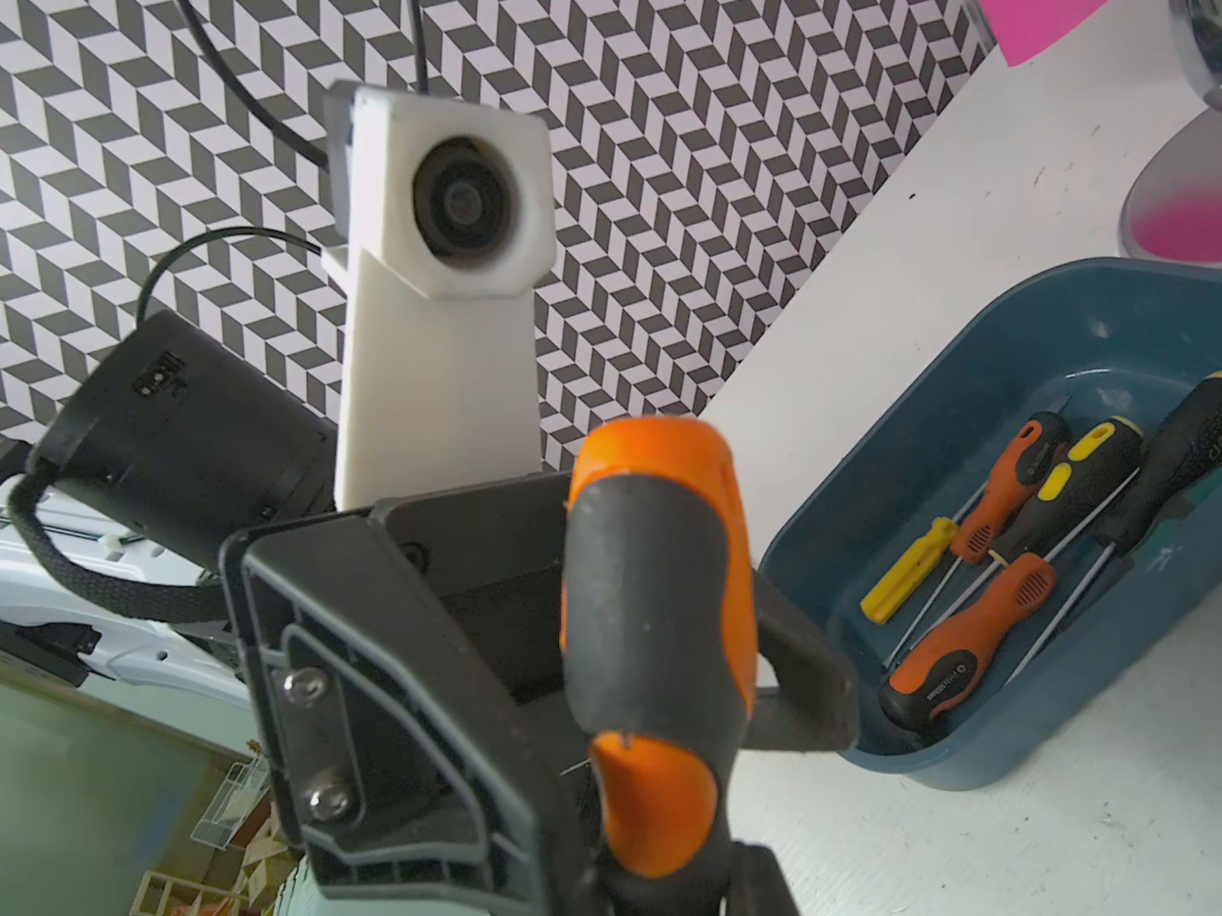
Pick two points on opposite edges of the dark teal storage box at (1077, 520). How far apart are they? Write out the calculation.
Physical size ≈ 16.8 cm
Opposite edges: (934, 362), (1173, 625)
Size in the image = √((1173 − 934)² + (625 − 362)²) = 355 px
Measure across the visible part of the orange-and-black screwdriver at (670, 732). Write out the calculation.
Physical size ≈ 1.7 cm
Opposite edges: (586, 732), (743, 732)
Size in the image = 743 − 586 = 157 px
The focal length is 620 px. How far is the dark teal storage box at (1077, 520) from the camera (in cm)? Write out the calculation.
Distance from the camera = focal length × physical size / size in the image = 620 × 16.8 / 355 = 29.3 cm
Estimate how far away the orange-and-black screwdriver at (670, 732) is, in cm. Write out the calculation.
Distance from the camera = focal length × physical size / size in the image = 620 × 1.7 / 157 = 6.7 cm
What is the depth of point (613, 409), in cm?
65.2
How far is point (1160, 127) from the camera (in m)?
0.39
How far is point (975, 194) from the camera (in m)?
0.49
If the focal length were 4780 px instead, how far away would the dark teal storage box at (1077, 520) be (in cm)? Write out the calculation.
Distance from the camera = focal length × physical size / size in the image = 4780 × 16.8 / 355 = 226.2 cm
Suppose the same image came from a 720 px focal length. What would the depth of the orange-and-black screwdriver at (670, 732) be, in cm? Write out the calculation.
Distance from the camera = focal length × physical size / size in the image = 720 × 1.7 / 157 = 7.8 cm
